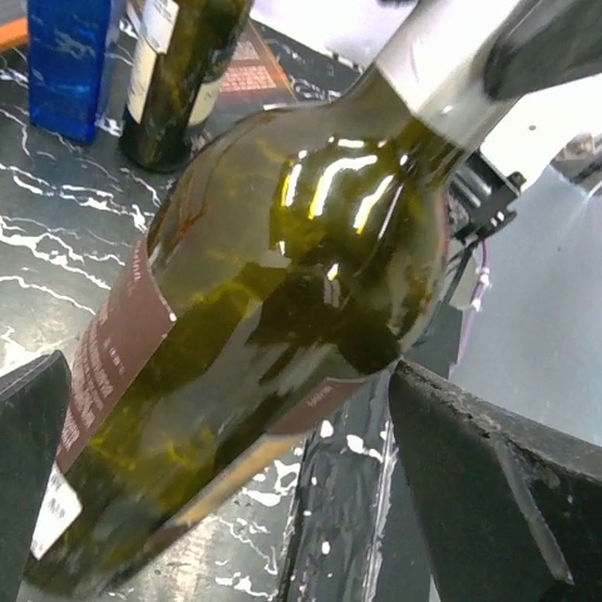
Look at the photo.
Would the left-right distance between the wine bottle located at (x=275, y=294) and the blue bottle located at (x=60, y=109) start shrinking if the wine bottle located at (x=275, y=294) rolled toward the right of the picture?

no

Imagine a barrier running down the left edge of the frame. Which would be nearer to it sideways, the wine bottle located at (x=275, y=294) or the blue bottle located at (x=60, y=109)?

the blue bottle

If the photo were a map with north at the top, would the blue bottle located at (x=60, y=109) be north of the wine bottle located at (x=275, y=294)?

yes

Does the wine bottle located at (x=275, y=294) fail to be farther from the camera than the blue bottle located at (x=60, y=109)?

yes

